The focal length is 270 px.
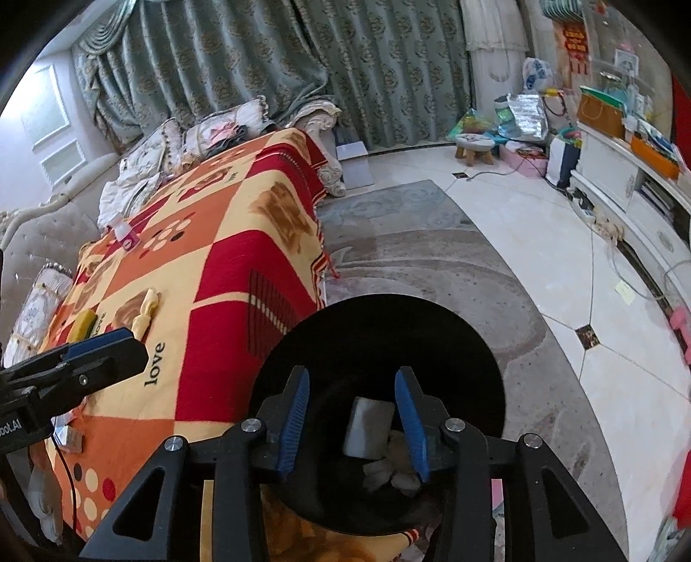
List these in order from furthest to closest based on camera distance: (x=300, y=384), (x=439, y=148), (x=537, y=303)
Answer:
(x=439, y=148)
(x=537, y=303)
(x=300, y=384)

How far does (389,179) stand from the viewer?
1395 millimetres

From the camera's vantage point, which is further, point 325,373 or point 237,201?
point 237,201

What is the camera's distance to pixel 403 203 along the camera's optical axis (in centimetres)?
118.0

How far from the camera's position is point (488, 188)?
3.814ft

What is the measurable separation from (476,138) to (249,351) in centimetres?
176.1

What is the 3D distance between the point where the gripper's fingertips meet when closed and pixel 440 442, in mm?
65

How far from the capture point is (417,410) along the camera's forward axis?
0.285ft

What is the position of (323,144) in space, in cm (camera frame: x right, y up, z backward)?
(-12.0, 79.7, -112.8)

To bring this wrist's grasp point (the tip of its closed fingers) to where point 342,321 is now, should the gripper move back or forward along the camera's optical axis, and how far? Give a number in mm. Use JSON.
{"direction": "forward", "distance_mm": 119}

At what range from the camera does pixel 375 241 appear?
1.036 m

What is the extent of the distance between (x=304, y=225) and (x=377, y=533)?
0.533 metres

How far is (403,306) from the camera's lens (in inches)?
9.19

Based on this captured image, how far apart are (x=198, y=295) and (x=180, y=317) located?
3.4cm

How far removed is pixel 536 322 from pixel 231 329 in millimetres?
804

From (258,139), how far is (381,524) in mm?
1119

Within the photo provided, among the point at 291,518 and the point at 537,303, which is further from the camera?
the point at 537,303

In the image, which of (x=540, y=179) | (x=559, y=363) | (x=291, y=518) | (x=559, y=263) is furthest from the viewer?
(x=540, y=179)

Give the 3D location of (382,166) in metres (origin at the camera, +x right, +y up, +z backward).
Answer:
(0.227, 0.911, -1.542)

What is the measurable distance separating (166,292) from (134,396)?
15.7cm

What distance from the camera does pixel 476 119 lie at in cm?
133.6

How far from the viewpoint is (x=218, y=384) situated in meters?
0.205

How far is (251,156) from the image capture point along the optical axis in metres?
0.665

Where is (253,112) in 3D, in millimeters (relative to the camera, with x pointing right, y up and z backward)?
(-557, 1156, -1199)

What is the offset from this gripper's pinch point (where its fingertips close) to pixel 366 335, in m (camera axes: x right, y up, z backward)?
(0.017, 0.010, -0.123)

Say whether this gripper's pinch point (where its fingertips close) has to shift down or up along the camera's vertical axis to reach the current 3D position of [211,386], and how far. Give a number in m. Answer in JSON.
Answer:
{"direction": "down", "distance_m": 0.032}
